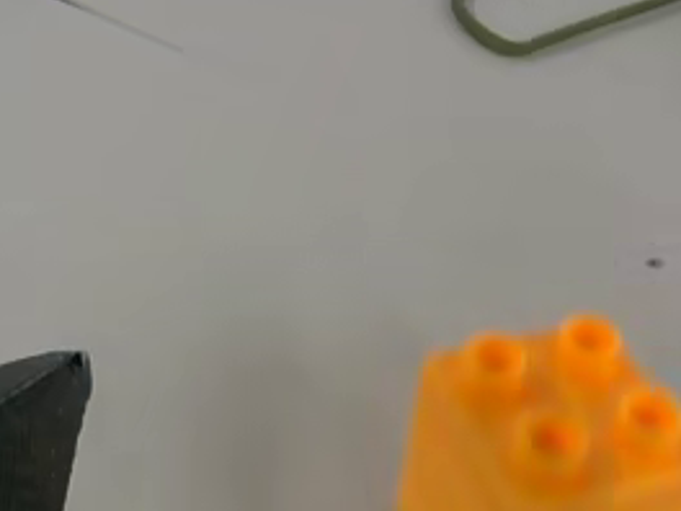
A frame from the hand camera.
Prompt: camera to the orange-yellow brick seen at 550,489 longer than camera to the spot at 573,21? Reply YES or NO.
Response: NO

Prompt: Range to the spot at 344,89 in inches?
Response: 11.2 in

Prompt: How far back from the lens is the spot at 568,55 in inches?
Response: 12.2 in

Prompt: In this picture, how far from the camera is the spot at 372,117 in inches?
Response: 10.7 in

Prompt: Depth reading at the spot at 659,427 in inches?
Response: 5.5 in

Prompt: Is the spot at 326,455 nearer than 10 in to the camera or not? Reply YES or NO.
Response: YES

Prompt: How far does the spot at 612,491 lie from the point of view of this shot in inches?
Response: 5.2 in

